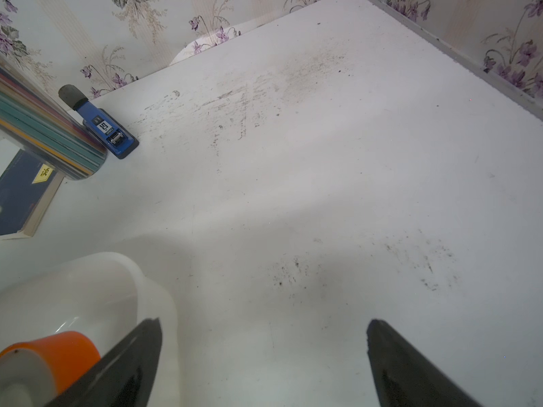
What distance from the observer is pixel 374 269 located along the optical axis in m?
0.194

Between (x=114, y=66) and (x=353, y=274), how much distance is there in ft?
1.806

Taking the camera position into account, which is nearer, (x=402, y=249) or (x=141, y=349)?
(x=141, y=349)

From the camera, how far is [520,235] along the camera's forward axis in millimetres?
189

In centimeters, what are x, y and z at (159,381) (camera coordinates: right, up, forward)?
(-8.4, -12.4, 16.6)

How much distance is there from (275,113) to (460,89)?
0.209 meters

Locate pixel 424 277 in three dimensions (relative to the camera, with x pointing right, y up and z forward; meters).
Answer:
(0.118, -0.054, 0.185)

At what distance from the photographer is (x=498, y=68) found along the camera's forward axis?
328 mm

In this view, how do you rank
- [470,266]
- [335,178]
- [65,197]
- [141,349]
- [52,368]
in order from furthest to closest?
[65,197] → [335,178] → [470,266] → [52,368] → [141,349]

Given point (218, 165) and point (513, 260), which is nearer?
point (513, 260)

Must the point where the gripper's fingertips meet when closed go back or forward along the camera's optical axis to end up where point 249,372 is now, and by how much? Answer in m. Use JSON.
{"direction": "forward", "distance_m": 0.079}

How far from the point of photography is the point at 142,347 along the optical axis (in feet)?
0.259

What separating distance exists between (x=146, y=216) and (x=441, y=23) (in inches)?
20.53

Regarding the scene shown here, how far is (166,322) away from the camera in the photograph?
0.186 m

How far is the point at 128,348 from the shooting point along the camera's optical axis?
75 millimetres

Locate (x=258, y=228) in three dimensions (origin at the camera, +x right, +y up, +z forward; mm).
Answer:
(-13, -23, 230)

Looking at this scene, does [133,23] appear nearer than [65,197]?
No

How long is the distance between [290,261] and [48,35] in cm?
54.6

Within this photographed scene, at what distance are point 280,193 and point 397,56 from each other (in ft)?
0.799

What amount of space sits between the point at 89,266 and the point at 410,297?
250 mm

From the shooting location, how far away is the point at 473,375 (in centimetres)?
15.5

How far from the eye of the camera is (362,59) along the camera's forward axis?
324mm

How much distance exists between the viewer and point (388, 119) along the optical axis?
265 millimetres

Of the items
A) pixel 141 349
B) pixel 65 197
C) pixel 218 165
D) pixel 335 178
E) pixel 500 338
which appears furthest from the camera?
pixel 65 197

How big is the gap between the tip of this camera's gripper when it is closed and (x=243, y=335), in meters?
0.106

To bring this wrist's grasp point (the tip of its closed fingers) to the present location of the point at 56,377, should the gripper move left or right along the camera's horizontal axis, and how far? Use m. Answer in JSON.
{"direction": "left", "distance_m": 0.111}

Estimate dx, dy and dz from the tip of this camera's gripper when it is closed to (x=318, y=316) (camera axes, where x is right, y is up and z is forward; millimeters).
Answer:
(42, -34, 89)
